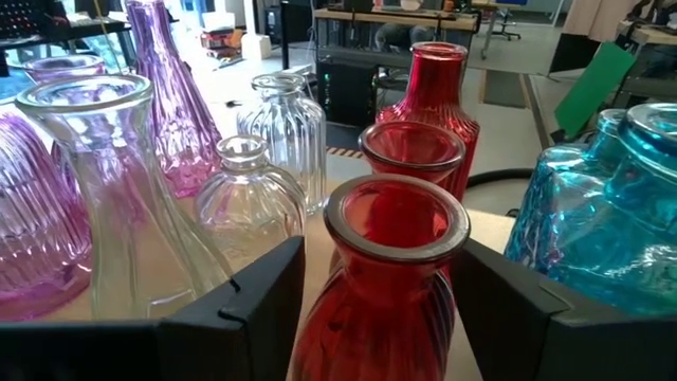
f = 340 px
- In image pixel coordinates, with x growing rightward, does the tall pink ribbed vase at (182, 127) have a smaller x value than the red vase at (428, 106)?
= yes
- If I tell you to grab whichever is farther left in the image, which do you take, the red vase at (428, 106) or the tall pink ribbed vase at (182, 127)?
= the tall pink ribbed vase
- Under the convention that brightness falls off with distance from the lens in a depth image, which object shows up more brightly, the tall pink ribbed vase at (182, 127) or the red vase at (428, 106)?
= the red vase
